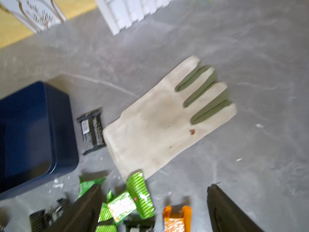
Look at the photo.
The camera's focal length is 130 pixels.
The side offset from the fingertips to the pale work glove at x=163, y=120 works out to 2.2 centimetres to the right.
The approach depth from the fingertips to the pale work glove at x=163, y=120 is about 16.2 centimetres.
